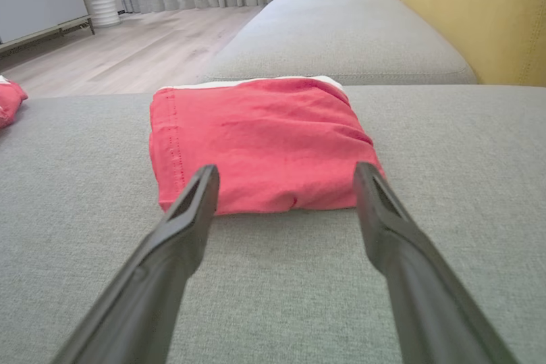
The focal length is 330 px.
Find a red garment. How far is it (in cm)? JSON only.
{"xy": [273, 128], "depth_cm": 24.5}
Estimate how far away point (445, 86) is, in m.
0.446
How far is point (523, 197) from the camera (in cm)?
24.1
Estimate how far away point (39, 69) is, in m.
2.076
